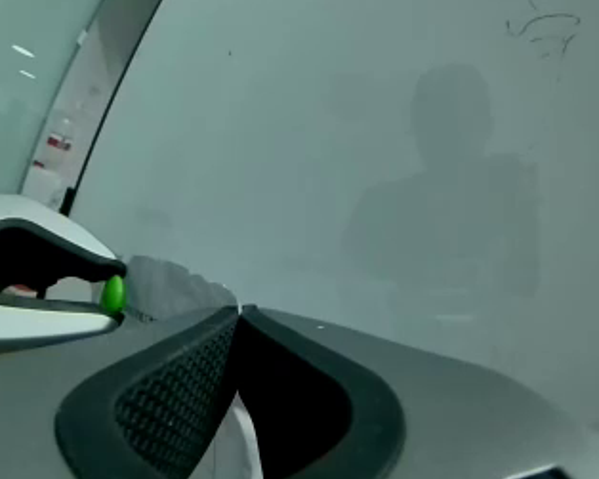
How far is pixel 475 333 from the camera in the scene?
153mm

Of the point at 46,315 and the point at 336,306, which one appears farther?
the point at 336,306

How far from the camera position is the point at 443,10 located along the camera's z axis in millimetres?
168

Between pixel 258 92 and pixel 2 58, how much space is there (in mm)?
1347

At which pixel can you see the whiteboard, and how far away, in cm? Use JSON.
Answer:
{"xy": [493, 113], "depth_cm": 15.4}

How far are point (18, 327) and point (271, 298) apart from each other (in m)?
0.163

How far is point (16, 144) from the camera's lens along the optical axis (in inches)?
37.40

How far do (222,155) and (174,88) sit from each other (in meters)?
0.188

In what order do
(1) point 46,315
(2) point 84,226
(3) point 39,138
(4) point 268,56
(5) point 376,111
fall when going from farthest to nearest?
(3) point 39,138, (2) point 84,226, (4) point 268,56, (5) point 376,111, (1) point 46,315

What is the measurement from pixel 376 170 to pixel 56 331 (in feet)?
0.702

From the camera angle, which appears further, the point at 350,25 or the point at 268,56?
the point at 268,56

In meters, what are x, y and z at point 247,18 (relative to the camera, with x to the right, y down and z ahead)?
(-0.059, -0.277, 0.289)

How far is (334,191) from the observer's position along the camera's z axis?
0.682 feet

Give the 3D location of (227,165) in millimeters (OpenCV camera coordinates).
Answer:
(-70, -72, 271)

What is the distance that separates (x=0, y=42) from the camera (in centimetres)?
59.1

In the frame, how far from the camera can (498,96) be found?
152 millimetres

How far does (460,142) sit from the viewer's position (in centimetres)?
16.4

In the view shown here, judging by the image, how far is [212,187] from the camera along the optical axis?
10.95 inches
